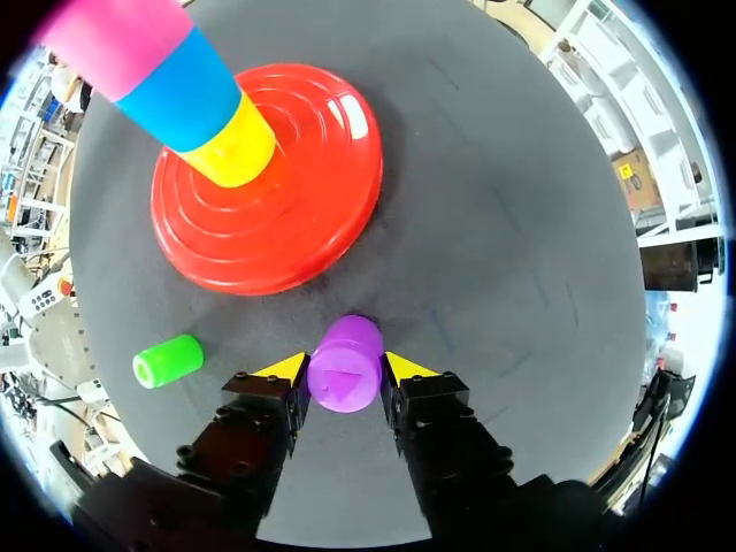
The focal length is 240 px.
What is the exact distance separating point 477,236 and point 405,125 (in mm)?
88

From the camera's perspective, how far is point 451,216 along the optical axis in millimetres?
139

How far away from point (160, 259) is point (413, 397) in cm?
19.7

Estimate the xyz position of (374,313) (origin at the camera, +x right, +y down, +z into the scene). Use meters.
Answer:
(0.012, 0.026, 0.140)

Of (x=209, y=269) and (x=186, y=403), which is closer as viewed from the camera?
(x=209, y=269)

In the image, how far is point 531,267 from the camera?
135mm

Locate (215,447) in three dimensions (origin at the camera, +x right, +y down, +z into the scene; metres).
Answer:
(-0.040, 0.052, 0.047)

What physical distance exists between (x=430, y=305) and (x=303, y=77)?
0.17m

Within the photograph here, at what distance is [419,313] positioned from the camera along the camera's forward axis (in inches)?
5.47

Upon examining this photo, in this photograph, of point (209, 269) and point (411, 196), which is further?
point (411, 196)

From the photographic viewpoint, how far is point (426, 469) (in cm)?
4.6

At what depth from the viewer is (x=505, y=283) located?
136 millimetres

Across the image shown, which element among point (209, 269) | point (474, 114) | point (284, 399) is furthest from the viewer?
point (474, 114)

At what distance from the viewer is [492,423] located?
13.2 cm

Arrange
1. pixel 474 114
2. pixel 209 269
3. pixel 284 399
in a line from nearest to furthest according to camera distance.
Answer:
pixel 284 399, pixel 209 269, pixel 474 114

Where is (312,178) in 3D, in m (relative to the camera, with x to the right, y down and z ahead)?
(-0.022, -0.047, 0.121)

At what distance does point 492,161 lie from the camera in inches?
5.46

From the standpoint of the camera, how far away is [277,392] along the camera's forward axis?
7.2 cm

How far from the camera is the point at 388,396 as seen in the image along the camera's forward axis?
8.9 centimetres

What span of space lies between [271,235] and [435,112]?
0.462ft

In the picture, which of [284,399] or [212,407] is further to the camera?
[212,407]

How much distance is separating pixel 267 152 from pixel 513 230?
0.528 feet

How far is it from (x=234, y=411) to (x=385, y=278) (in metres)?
0.10
